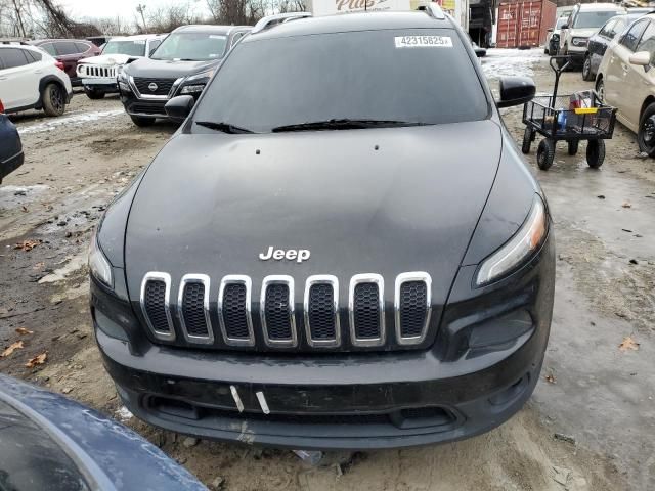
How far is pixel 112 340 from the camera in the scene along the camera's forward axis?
206 cm

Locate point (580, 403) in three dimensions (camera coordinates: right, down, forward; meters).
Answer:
(1.20, 0.75, 2.56)

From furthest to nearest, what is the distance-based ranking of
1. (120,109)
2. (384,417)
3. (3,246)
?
(120,109)
(3,246)
(384,417)

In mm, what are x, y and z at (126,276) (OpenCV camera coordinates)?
(-746, 116, 2008)

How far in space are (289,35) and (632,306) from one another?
278 cm

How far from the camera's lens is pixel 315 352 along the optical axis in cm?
184

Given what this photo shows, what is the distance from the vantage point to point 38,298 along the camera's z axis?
396 centimetres

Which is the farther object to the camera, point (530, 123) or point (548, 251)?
point (530, 123)

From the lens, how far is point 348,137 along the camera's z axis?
269 cm

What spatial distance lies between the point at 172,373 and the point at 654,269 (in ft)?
11.4

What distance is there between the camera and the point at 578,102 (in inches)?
248

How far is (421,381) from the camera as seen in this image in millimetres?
1743

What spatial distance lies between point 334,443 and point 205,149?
5.31ft

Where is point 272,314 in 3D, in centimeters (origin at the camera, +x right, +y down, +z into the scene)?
(-18, 23, 180)

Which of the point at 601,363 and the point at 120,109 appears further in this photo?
the point at 120,109

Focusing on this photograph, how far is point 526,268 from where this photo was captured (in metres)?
1.92

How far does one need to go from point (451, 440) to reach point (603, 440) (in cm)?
92

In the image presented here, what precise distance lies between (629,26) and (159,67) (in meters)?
7.72

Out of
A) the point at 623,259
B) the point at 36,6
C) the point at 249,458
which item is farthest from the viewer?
the point at 36,6

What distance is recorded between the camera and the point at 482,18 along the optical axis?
23.8 meters

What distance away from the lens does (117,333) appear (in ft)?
6.73

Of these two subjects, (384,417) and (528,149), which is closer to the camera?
(384,417)

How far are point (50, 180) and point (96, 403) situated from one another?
530 centimetres
